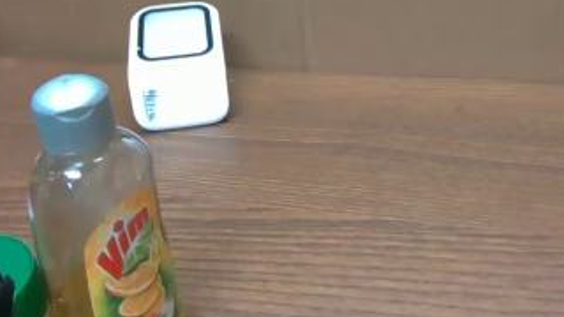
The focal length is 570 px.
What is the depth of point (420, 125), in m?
0.528
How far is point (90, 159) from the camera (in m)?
0.242
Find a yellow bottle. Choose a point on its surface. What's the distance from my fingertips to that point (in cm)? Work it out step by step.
Where the fingertips would meet: pixel (312, 300), depth ≈ 9.5 cm
Yellow bottle: pixel (104, 259), depth ≈ 25.1 cm
Ahead = object depth - fingertip depth = 25.1 - 9.5 = 15.6 cm
Right of the fingertips ≈ -9.2 cm
Down from the fingertips ≈ 3.9 cm
Straight-line distance = √(ahead² + right² + down²) = √(15.6² + (-9.2)² + 3.9²) = 18.5 cm
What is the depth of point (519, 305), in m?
0.331
